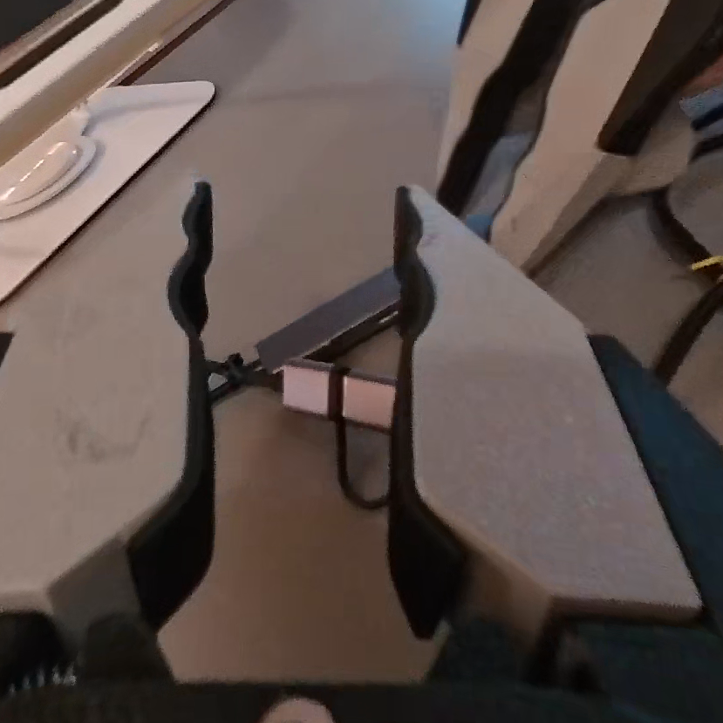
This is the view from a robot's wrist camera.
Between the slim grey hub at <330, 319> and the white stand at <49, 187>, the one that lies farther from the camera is the white stand.
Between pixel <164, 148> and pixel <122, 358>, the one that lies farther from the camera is pixel <164, 148>.
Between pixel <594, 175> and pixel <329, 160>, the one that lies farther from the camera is pixel <329, 160>.
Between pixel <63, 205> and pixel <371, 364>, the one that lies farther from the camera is pixel <63, 205>.
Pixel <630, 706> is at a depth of 2.5 inches.
